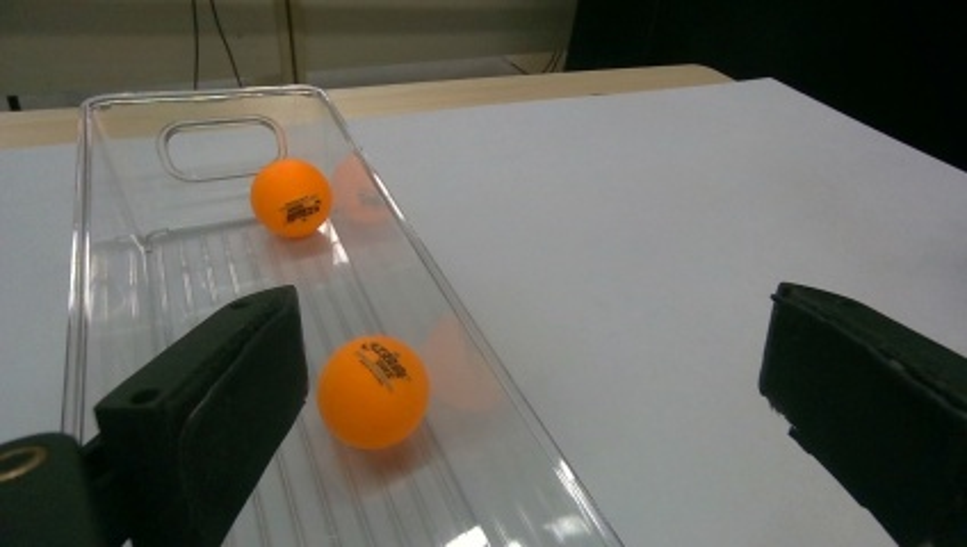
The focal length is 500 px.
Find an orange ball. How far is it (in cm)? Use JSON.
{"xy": [290, 194], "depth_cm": 24.3}
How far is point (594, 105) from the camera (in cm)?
46.6
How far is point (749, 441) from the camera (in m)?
0.221
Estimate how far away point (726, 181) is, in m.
0.399
